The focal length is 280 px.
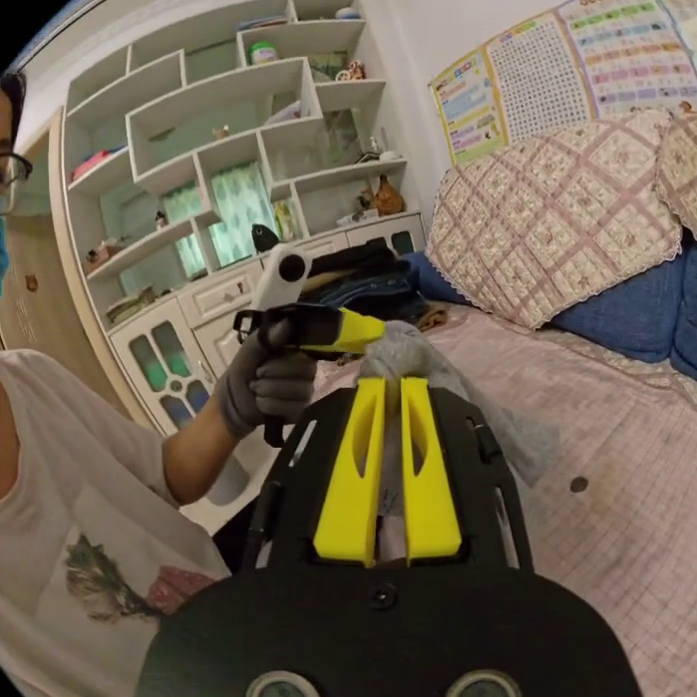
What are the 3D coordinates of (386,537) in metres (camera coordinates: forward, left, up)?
(0.453, -0.061, -0.361)

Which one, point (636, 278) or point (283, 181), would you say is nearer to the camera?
point (636, 278)

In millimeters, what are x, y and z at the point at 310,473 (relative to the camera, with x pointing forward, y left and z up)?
(74, 12, -35)

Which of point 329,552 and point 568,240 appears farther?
point 568,240

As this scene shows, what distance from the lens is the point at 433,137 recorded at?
5.797 feet

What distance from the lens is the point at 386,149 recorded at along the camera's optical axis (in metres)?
2.109

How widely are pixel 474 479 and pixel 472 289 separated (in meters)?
1.220

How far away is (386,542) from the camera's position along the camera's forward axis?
0.446m

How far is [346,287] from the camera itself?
1080 millimetres

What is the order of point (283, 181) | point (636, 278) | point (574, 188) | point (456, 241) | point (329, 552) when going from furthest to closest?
point (283, 181) → point (456, 241) → point (574, 188) → point (636, 278) → point (329, 552)

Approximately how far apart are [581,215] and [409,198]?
5.708ft

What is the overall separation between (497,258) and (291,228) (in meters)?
1.541

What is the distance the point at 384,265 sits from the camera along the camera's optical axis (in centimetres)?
107.5

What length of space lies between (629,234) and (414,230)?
68.89 inches

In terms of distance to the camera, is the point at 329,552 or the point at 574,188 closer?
the point at 329,552

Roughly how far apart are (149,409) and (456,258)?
2.412 m

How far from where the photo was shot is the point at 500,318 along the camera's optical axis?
1.019m

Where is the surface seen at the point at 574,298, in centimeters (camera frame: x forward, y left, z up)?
(67.1, -68.7, 17.6)

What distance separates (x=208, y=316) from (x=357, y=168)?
151.8 cm

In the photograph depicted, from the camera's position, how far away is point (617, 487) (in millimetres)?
288

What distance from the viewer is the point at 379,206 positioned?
2.162 m

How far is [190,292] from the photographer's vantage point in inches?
70.22

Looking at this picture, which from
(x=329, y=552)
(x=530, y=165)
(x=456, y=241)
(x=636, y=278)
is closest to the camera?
(x=329, y=552)
